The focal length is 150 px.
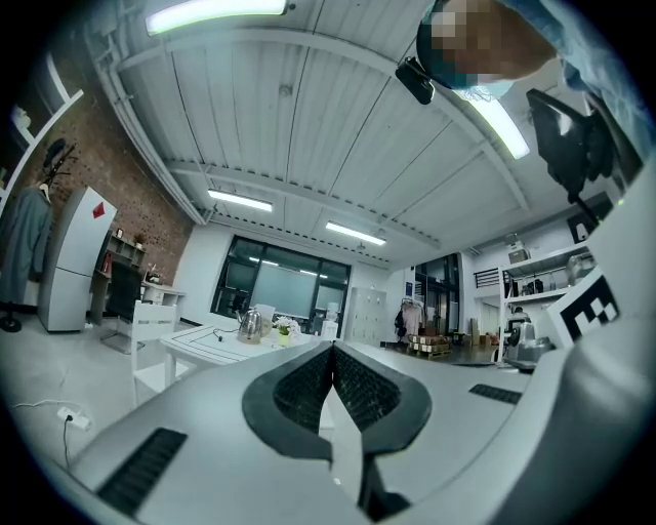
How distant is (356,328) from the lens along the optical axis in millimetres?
3668

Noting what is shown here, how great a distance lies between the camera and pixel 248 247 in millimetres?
4090

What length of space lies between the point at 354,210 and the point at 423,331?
4.446 metres

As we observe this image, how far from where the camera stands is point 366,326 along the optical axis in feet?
12.299

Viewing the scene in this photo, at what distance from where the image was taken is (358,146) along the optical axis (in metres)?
1.557

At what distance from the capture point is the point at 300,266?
4.436 metres

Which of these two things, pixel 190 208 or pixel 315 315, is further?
pixel 315 315

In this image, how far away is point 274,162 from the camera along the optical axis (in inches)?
76.49

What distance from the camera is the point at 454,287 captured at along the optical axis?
6.365 metres

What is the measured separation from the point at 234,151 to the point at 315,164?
1228 mm

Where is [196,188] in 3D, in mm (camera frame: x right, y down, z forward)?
(-2921, -1665, 2537)

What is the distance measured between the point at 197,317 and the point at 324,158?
4325 millimetres

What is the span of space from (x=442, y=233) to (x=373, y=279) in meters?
2.390

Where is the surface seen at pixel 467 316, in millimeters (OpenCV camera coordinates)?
(6627, 2506, 5874)

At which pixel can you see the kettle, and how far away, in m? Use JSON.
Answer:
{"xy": [250, 324], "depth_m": 0.877}

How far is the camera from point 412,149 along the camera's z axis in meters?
1.423

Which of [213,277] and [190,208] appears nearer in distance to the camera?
[190,208]

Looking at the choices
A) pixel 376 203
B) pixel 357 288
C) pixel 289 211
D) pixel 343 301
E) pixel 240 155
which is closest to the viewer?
pixel 240 155
